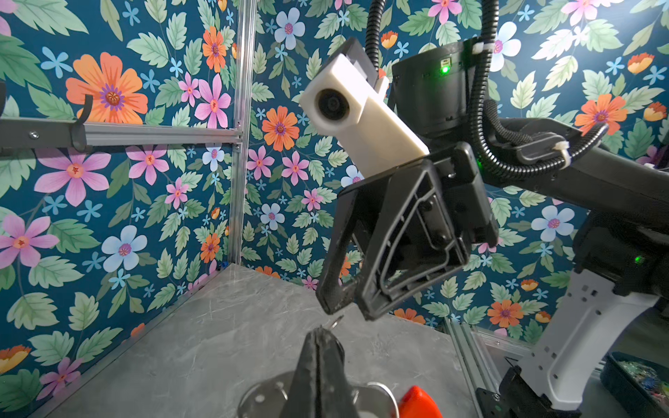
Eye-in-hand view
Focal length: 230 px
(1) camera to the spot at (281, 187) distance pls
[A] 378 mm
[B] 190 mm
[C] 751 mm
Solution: C
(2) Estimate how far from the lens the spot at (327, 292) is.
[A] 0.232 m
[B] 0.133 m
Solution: B
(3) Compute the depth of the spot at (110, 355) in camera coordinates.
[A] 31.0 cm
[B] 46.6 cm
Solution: B
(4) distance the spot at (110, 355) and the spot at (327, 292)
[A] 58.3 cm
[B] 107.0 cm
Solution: A
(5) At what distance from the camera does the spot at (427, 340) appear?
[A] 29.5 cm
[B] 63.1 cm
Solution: B
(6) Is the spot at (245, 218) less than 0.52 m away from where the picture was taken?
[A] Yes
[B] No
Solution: B
